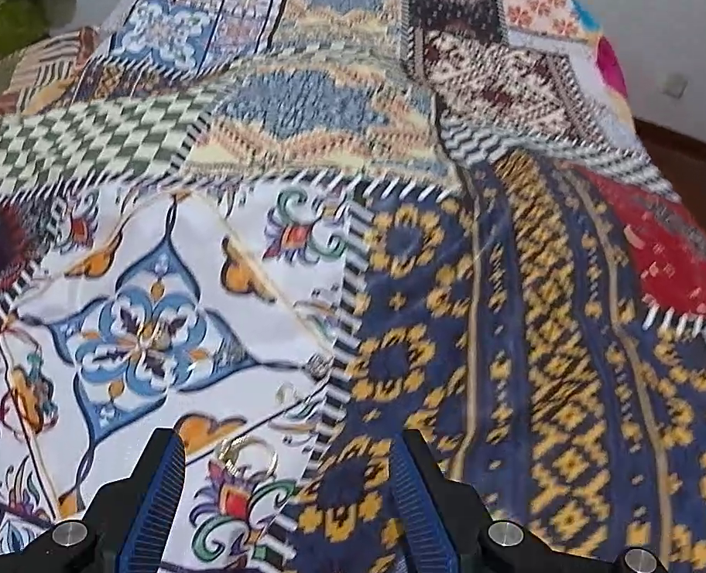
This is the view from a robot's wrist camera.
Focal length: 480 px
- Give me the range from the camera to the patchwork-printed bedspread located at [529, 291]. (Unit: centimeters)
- 19.4 centimeters
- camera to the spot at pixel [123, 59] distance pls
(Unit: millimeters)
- 491 millimeters
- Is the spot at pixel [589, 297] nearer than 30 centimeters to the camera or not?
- yes
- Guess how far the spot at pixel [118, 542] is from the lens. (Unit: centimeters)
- 6.6 centimeters
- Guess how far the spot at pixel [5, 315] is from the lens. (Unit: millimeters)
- 225 millimeters
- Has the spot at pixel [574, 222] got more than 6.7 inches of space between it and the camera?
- yes
